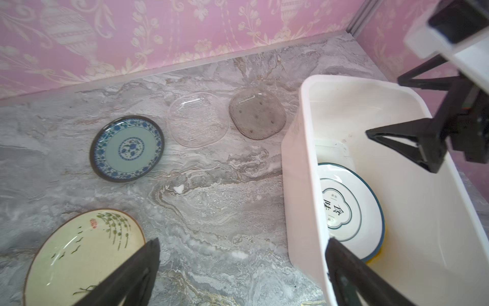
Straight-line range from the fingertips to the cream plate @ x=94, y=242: 37.0 centimetres.
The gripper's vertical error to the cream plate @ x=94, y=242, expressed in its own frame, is 19.8 centimetres down.
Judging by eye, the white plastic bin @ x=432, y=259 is 26.6 centimetres from the camera.
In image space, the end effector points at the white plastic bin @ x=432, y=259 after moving down.
